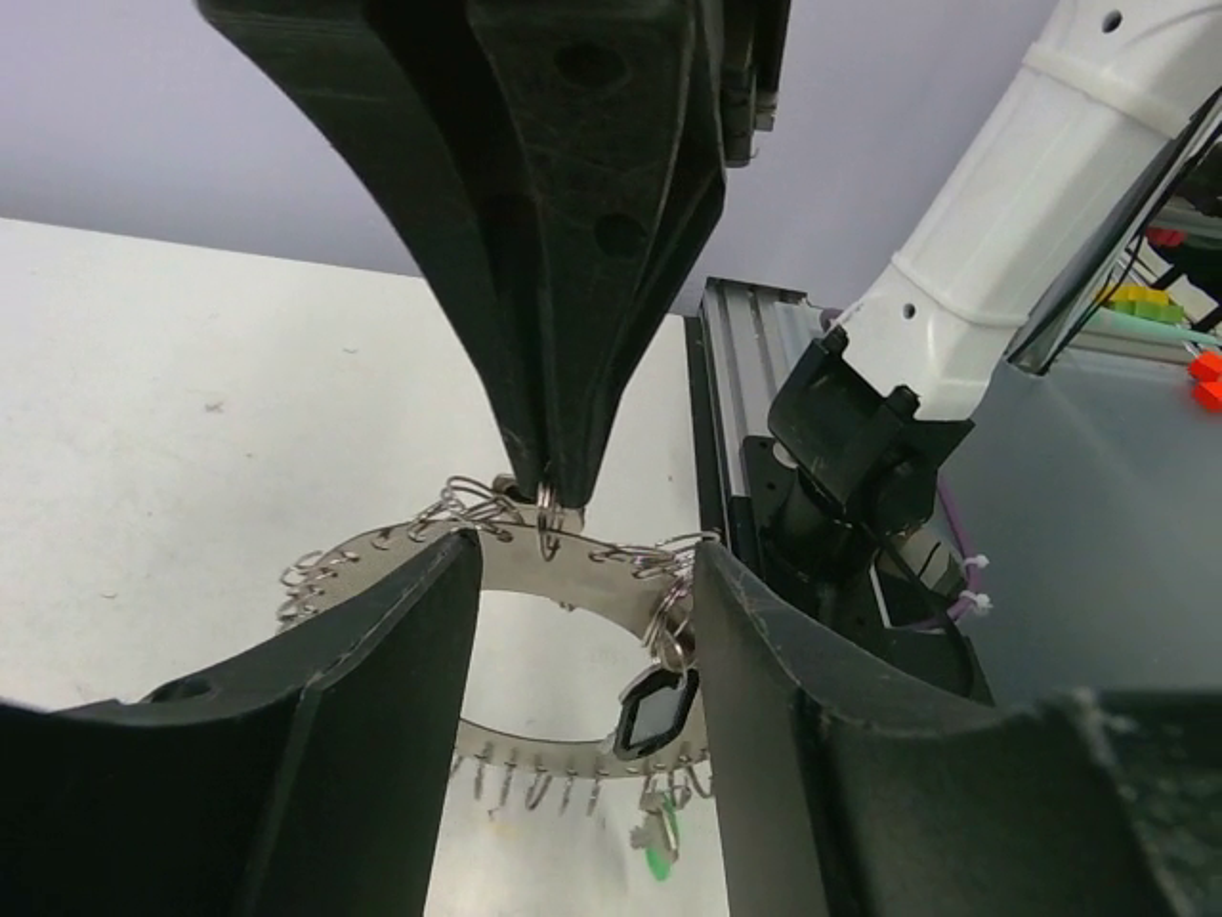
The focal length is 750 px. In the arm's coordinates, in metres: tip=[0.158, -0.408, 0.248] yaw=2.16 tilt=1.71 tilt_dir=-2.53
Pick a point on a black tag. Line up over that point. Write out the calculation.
Black tag: at (655, 686)
Going straight down, the gripper lands at: (581, 553)
Error right in the image ≈ 0.023 m
Error up in the image ≈ -0.001 m
Image right, in the arm's axes = (cos(yaw), sin(yaw)) = (cos(2.16), sin(2.16)) = (-0.556, 0.831)
Image up, in the arm's axes = (-sin(yaw), cos(yaw)) = (-0.831, -0.556)
Move = error right × image right + error up × image up = 0.023 × (-0.556, 0.831) + (-0.001) × (-0.831, -0.556) = (-0.012, 0.020) m
New position = tip + move = (0.158, -0.408) + (-0.012, 0.020) = (0.146, -0.388) m
Distance to move = √((-0.012)² + 0.020²) = 0.023 m
Lined up already (within 0.02 m)? 0.023 ≥ 0.02, so no
